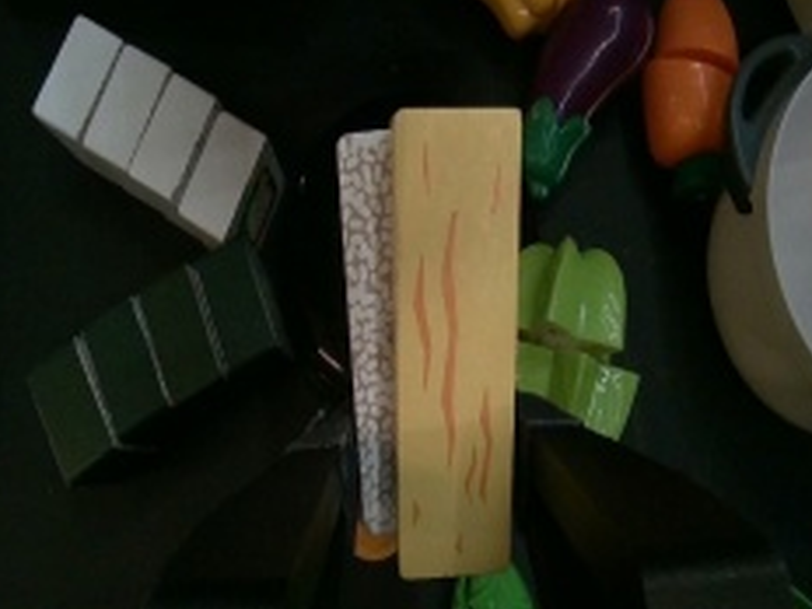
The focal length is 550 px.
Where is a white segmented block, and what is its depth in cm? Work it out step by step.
Location: (166, 152)
Edges: (143, 133), (198, 155)
Size in the image = √((198 − 143)² + (155 − 133)²) = 59 px
Real size ≈ 2.3 cm
Depth = focal length × real size / size in the image = 550 × 2.3 / 59 = 21.4 cm
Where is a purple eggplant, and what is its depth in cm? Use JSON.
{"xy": [607, 33], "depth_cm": 23.0}
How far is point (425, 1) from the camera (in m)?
0.27
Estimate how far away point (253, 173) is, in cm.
21.1
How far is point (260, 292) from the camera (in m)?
0.20
